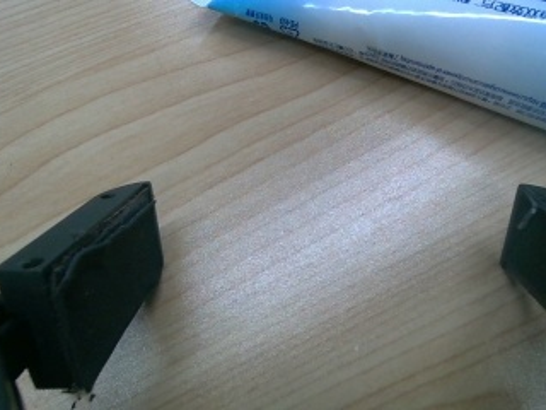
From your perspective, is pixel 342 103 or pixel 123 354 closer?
pixel 123 354

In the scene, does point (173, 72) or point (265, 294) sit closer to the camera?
point (265, 294)

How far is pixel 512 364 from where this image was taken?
0.085 m

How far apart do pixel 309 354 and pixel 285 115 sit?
0.071m

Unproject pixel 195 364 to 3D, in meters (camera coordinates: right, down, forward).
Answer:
(-0.019, 0.039, 0.092)

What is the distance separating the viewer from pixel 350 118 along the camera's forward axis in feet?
0.381

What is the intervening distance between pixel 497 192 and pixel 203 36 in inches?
4.35

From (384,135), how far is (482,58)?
0.034 meters

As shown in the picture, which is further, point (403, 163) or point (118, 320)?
point (403, 163)

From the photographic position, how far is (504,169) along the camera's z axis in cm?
10.6

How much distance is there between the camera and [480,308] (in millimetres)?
91

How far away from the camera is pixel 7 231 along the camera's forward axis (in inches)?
4.31

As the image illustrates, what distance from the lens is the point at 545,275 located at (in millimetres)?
67

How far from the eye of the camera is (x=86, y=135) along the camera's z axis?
0.120 meters

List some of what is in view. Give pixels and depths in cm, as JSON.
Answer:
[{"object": "tube", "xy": [493, 58], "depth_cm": 9.5}]

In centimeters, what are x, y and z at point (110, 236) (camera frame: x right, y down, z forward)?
(-3.0, 0.6, 7.2)

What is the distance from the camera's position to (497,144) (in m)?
0.109

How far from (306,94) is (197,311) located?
74mm
